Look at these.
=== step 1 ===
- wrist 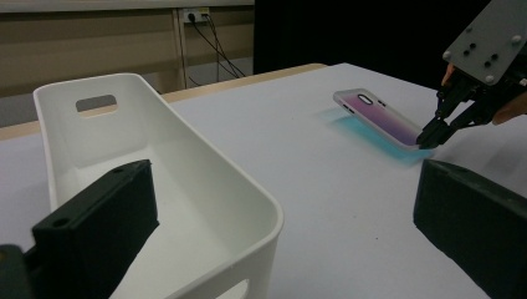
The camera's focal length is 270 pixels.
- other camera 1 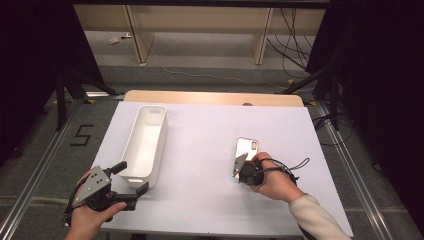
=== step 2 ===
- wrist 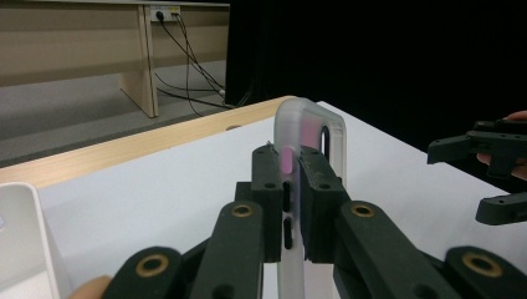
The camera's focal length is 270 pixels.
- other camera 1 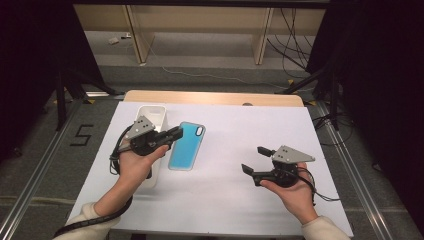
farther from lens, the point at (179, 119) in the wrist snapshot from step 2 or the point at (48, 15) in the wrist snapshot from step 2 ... The point at (179, 119) in the wrist snapshot from step 2.
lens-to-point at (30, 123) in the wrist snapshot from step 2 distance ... 154 centimeters.
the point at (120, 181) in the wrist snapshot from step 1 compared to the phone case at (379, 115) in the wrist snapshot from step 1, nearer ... The point at (120, 181) in the wrist snapshot from step 1.
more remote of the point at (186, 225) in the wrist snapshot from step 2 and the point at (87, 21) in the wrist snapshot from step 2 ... The point at (87, 21) in the wrist snapshot from step 2.
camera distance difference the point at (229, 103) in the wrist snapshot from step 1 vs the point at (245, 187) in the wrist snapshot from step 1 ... 32 centimeters.
